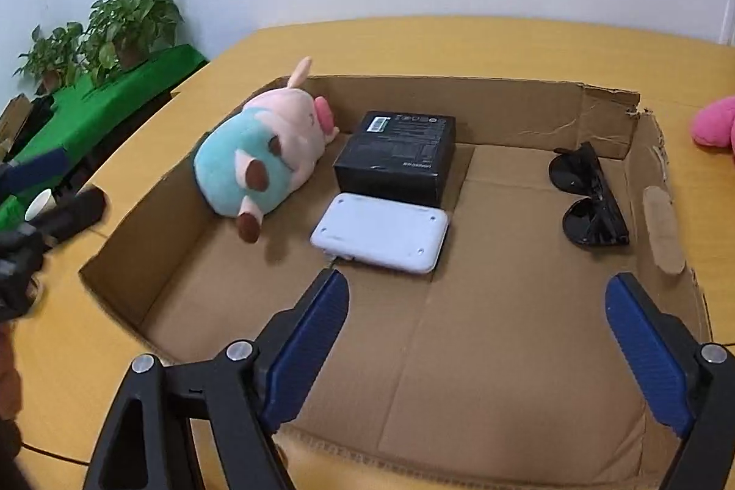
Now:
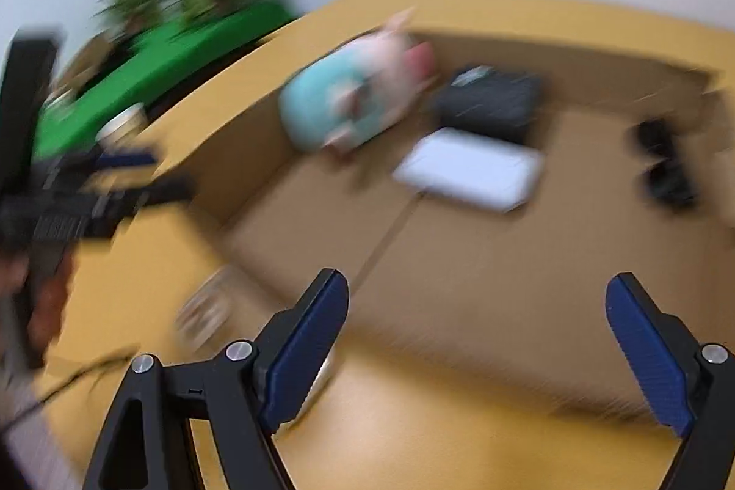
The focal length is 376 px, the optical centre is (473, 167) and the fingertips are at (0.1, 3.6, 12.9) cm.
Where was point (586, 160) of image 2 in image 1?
[507, 205]
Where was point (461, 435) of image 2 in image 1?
out of view
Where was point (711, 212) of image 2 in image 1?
[643, 245]
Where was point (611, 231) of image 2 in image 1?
[541, 282]
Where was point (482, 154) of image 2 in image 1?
[397, 210]
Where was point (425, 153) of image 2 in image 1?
[339, 214]
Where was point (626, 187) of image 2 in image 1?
[552, 230]
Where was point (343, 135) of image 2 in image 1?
[254, 203]
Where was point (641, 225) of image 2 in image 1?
[570, 271]
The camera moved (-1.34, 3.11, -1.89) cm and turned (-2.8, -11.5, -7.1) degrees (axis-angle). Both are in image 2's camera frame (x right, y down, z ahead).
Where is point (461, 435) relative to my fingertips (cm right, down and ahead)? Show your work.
Same point in image 1: out of view, so can't triangulate
Estimated depth: about 18.2 cm
Right of the camera: about -0.8 cm
Down from the camera: about 15.9 cm
From the fingertips = (right, down, depth) - fingertips = (-0.8, 15.9, 18.2) - (0.1, 3.6, 12.9) = (-0.9, 12.3, 5.3) cm
Would the fingertips close on that exact spot? no
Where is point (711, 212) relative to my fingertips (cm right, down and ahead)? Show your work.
Same point in image 1: (643, 245)
Lens distortion: large, but it has little effect on this depth
Corrected for the turn = (643, 245) rotated by (2.8, 11.5, 7.1) degrees = (730, 262)
Disparity in y = 262 - 212 = 50 px
Pixels from centre = 262 - 167 = 95 px
Depth = (focal length * move down - pixels from centre * move ahead) / disparity = (376 * 3.11 - 95 * (-1.89)) / 50 = (1169.36 - (-179.55)) / 50 = 1348.91 / 50 = 27.0 cm
Right of the camera: about 20.1 cm
Down from the camera: about 3.8 cm
From the fingertips = (right, down, depth) - fingertips = (20.1, 3.8, 27.0) - (0.1, 3.6, 12.9) = (20.0, 0.2, 14.1) cm
Would the fingertips close on that exact spot? no
